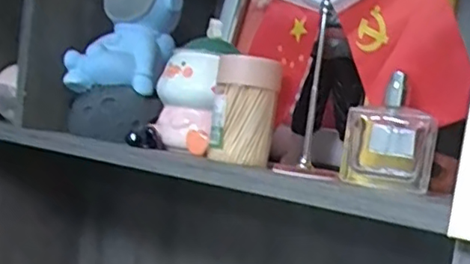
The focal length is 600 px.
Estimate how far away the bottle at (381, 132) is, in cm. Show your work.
Edge pixels: (400, 70), (381, 188)
Physical size ≈ 8.1 cm
Apparent size = √((400 - 381)² + (188 - 70)²) = 120 px
Depth = focal length · physical size / apparent size = 600 · 8.1 / 120 = 40.5 cm
